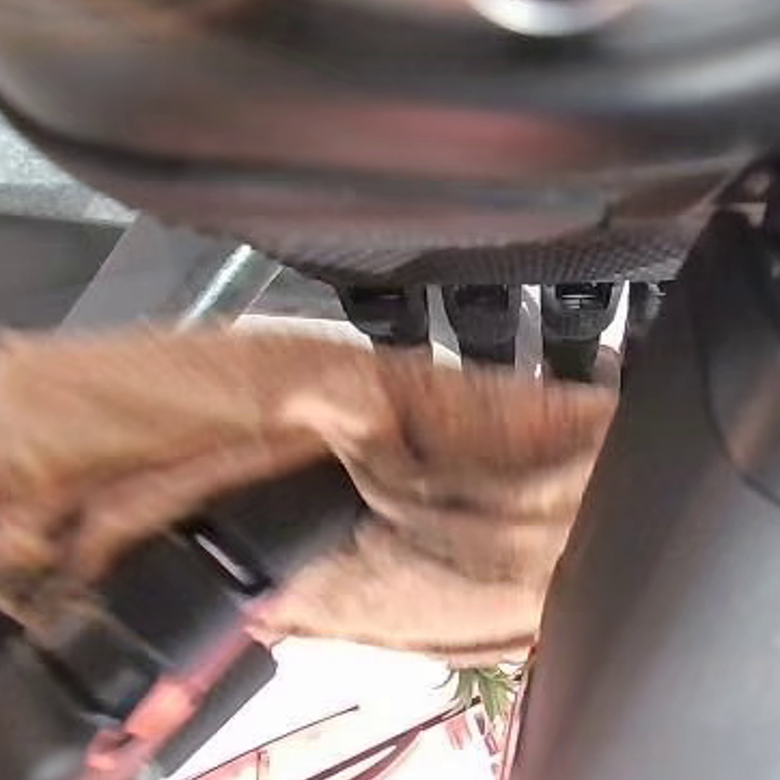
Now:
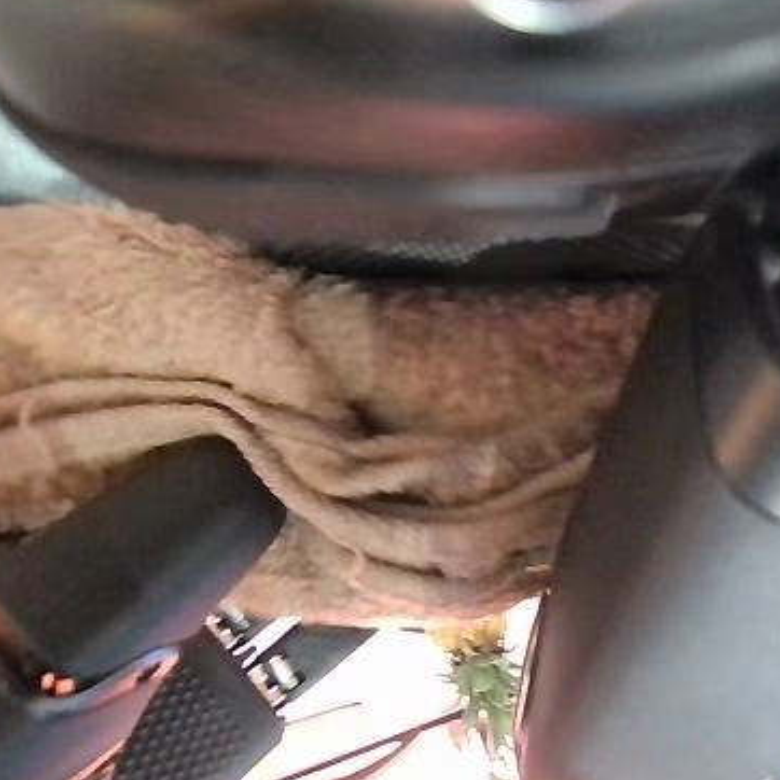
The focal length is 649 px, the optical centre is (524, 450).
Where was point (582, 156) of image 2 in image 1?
on the gripper
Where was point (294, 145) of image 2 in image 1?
on the gripper
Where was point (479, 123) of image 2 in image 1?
on the gripper
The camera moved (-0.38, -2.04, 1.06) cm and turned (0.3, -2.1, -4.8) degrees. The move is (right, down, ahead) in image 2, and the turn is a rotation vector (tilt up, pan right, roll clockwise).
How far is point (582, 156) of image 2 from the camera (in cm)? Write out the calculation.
Match in image 1: it moves with the camera, so can't triangulate
Estimated depth ≈ 5.4 cm
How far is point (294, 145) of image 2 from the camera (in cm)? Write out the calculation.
Match in image 1: it moves with the camera, so can't triangulate
Estimated depth ≈ 5.3 cm
